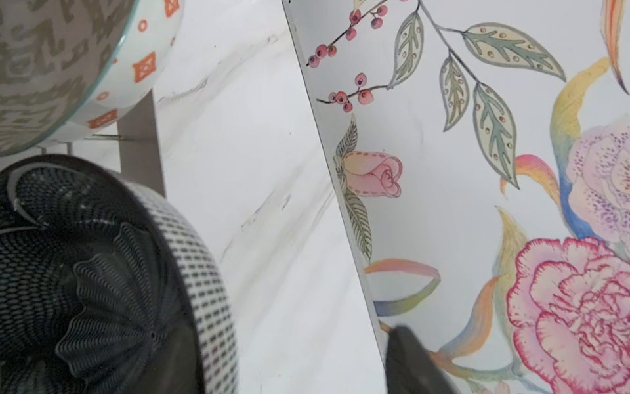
Q1. How much more distant from the viewpoint is the surface at (323, 88) than the surface at (480, 182)? Measure in centimeters.
A1. 8.4 cm

Q2. What's the camera's distance to the surface at (209, 102)? Measure in centimeters.
A2. 31.2 cm

Q3. For the surface at (218, 117) and the surface at (475, 264), which is farther from the camera?
A3. The surface at (475, 264)

